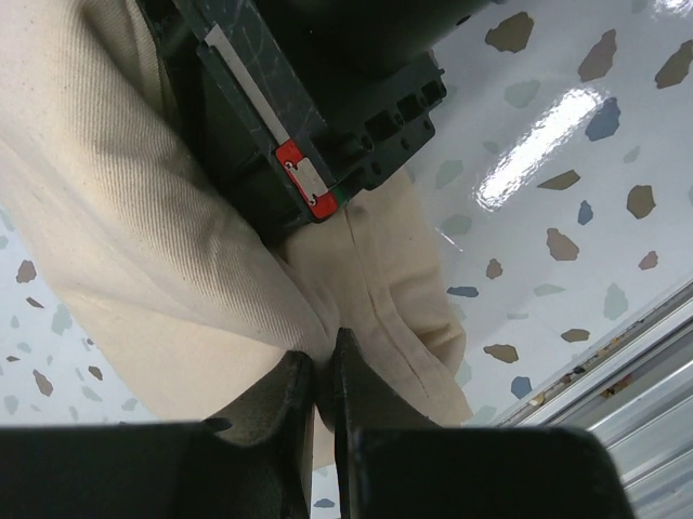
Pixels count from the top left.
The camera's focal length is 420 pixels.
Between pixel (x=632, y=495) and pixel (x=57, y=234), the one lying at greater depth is pixel (x=632, y=495).
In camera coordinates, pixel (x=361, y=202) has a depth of 0.186 m.
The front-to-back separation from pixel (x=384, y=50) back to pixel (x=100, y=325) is 0.088 m.
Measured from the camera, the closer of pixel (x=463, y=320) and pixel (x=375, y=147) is pixel (x=375, y=147).
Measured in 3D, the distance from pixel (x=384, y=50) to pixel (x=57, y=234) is 0.143 m.
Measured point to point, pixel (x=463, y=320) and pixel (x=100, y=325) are 0.179 m apart.
